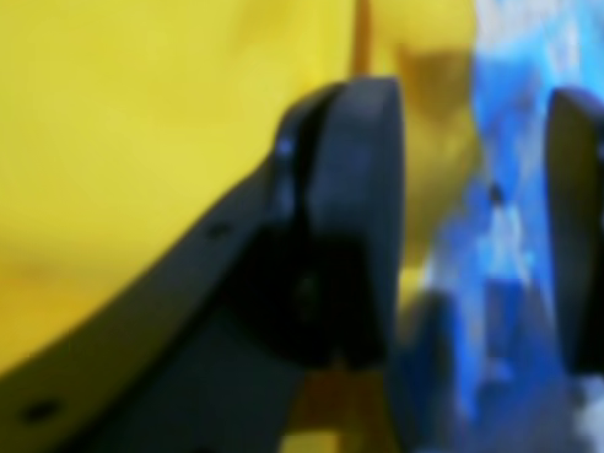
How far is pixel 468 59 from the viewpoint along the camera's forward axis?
18.0cm

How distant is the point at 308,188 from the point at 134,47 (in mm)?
99

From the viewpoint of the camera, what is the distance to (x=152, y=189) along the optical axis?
175 millimetres

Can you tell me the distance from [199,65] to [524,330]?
0.114 metres

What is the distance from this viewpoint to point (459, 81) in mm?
180

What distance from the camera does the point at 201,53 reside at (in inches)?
6.79

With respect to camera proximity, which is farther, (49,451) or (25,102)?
(25,102)

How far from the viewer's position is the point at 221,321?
7.9 cm

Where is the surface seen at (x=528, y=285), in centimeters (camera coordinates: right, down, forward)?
(6.5, 1.7, 18.7)

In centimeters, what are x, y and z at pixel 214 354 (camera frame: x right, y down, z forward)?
(-0.9, 1.3, 7.8)

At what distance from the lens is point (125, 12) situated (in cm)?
17.1

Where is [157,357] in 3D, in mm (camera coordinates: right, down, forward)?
(-13, 12, 69)

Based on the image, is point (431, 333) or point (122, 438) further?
point (431, 333)

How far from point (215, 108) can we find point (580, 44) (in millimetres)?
104

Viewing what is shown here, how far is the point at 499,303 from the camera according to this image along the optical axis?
18.7 centimetres

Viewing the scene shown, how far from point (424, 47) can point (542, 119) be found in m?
0.040

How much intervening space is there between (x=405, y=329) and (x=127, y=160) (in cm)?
8.3

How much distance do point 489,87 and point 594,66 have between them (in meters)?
0.034

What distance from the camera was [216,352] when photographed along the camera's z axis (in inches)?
3.08

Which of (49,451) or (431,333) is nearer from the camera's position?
(49,451)

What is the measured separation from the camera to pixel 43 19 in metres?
0.170
